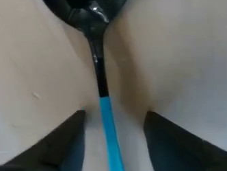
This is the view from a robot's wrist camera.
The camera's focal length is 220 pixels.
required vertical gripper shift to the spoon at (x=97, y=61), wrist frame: 33 mm up
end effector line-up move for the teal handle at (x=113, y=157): 4 mm to the left, 10 mm down
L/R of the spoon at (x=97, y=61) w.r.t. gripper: left
